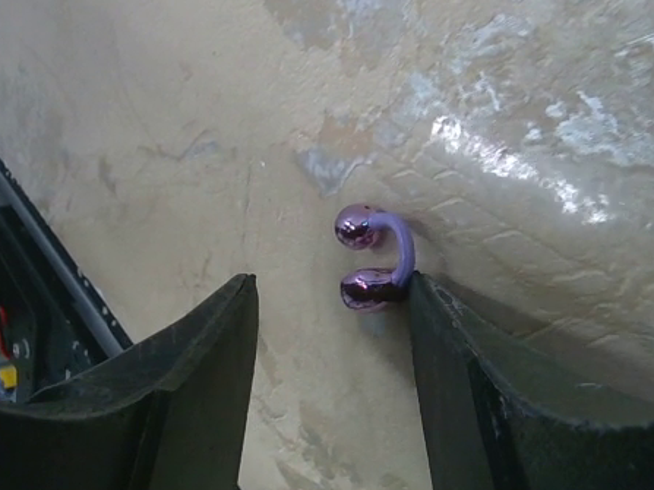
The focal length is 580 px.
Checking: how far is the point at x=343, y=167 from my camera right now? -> About 16.7 cm.
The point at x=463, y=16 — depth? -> About 13.1 cm.
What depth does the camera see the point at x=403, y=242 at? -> About 15.1 cm.
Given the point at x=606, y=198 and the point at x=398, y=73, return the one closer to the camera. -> The point at x=606, y=198.
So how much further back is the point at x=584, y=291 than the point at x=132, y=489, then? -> About 5.8 cm.
